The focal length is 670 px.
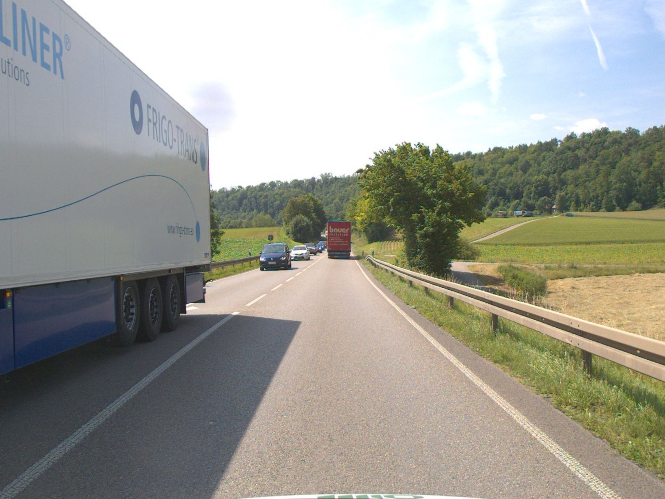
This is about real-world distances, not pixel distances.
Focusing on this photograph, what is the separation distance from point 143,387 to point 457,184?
129 ft

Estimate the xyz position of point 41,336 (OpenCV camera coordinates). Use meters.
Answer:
(-2.95, 0.83, 6.82)

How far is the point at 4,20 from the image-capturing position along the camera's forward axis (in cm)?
598

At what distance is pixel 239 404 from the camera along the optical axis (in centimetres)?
660

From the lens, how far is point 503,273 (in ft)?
214

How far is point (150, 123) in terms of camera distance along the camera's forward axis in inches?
413

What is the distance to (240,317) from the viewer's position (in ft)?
46.9

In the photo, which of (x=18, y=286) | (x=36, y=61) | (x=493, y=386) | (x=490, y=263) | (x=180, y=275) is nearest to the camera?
(x=18, y=286)

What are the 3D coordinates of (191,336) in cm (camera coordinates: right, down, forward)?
(-236, 140, 1129)

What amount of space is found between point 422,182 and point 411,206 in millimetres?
3684

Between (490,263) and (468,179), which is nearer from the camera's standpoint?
(468,179)

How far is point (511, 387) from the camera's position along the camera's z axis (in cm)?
746

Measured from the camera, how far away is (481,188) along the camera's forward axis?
152 feet

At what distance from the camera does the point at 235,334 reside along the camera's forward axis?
1153 centimetres

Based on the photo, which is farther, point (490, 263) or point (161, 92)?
point (490, 263)

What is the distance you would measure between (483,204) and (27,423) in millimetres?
42402

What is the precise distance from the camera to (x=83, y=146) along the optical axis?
7.66 metres

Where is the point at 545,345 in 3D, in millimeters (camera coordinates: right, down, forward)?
(2972, 1275, 9338)

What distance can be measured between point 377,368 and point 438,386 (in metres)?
1.29

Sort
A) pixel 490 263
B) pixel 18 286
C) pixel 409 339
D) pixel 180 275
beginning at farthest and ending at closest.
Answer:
pixel 490 263 → pixel 180 275 → pixel 409 339 → pixel 18 286

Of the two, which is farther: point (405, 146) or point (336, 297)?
point (405, 146)

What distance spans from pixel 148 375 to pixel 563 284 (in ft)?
197

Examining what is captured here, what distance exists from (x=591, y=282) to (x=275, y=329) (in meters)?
59.4
